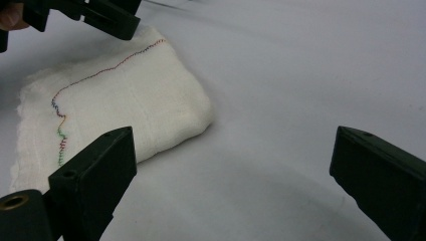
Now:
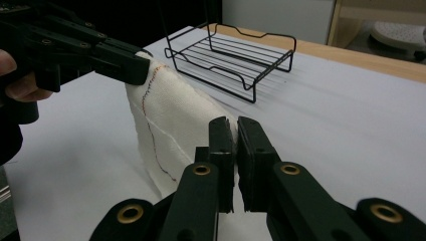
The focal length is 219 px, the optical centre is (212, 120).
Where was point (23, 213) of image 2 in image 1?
out of view
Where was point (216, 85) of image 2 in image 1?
out of view
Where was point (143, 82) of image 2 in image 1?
moved
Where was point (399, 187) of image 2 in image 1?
[353, 50]
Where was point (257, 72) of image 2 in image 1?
out of view
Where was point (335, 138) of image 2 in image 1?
[285, 15]
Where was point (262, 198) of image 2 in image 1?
on the gripper
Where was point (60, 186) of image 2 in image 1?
out of view
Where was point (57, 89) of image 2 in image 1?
moved
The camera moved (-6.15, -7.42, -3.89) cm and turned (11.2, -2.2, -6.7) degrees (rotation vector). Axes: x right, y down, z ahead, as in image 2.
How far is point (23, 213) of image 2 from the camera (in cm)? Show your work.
Match in image 1: out of view, so can't triangulate
Estimated depth ≈ 25.2 cm
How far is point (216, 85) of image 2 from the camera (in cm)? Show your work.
Match in image 1: out of view, so can't triangulate
Estimated depth ≈ 38.9 cm
